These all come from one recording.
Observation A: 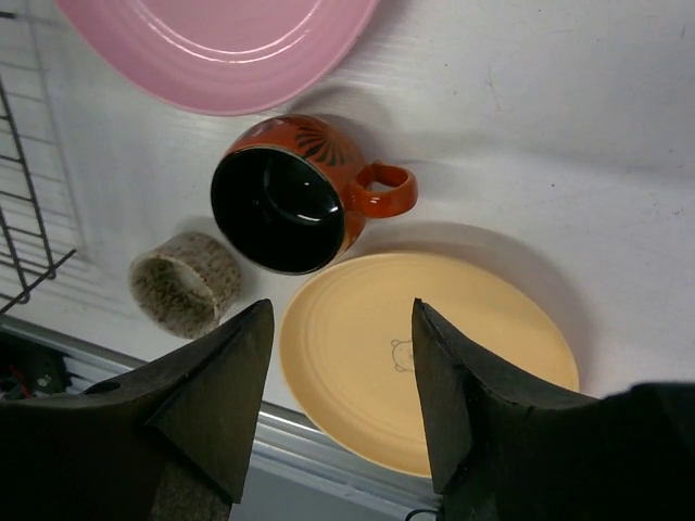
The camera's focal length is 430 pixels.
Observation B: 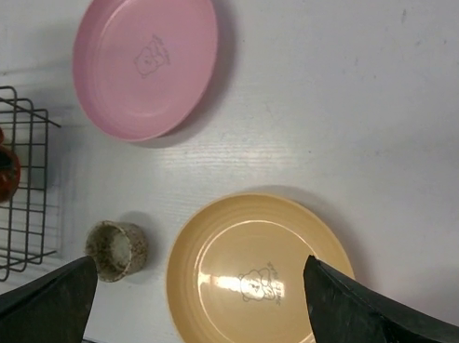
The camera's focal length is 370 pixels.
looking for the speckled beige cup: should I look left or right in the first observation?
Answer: left
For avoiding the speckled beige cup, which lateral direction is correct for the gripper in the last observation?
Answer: right
